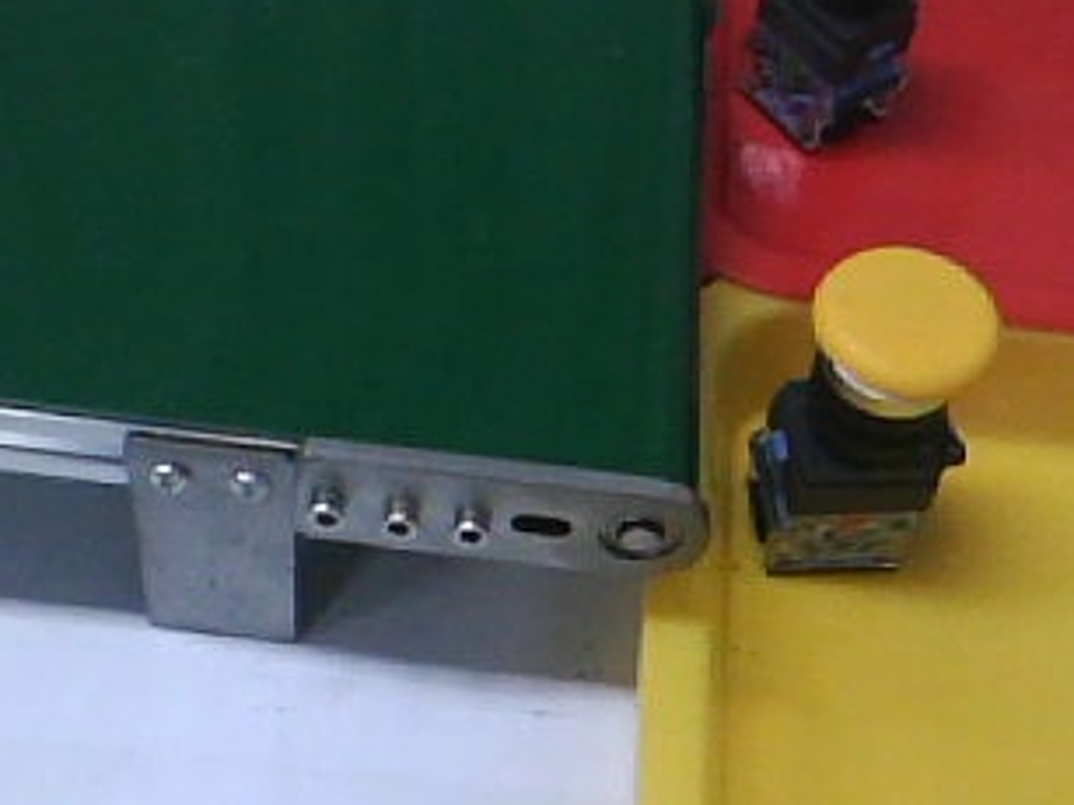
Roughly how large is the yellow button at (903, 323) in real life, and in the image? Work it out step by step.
Real size ~ 3.6 cm
Edges: (818, 295), (990, 353)
Size in pixels = sqrt((990 - 818)**2 + (353 - 295)**2) = 182 px
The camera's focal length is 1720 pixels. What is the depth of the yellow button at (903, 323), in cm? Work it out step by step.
Depth = focal length * real size / size in pixels = 1720 * 3.6 / 182 = 34.0 cm
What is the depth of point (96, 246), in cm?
35.0
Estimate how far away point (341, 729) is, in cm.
37.5
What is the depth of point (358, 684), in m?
0.381
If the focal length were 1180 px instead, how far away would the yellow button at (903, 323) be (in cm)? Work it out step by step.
Depth = focal length * real size / size in pixels = 1180 * 3.6 / 182 = 23.3 cm
